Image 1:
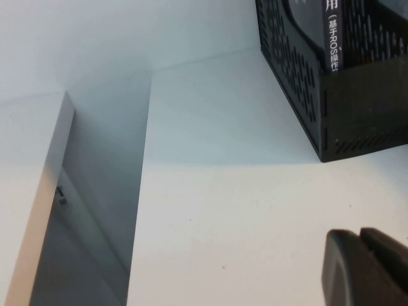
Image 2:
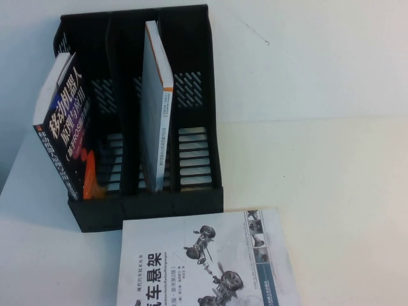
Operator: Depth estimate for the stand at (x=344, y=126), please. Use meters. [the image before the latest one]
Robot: 0.36
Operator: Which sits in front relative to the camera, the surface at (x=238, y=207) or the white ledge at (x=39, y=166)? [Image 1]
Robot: surface at (x=238, y=207)
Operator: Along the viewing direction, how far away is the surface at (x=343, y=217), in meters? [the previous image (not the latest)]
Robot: 0.32
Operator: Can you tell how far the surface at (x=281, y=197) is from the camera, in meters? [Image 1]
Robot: 0.35
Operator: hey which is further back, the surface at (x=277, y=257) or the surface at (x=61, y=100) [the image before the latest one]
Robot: surface at (x=61, y=100)
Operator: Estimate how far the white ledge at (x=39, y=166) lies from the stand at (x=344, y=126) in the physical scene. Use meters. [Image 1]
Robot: 0.35
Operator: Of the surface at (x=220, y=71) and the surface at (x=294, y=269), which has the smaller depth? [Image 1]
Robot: surface at (x=294, y=269)
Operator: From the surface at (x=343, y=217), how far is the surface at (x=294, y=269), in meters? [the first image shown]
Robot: 0.07
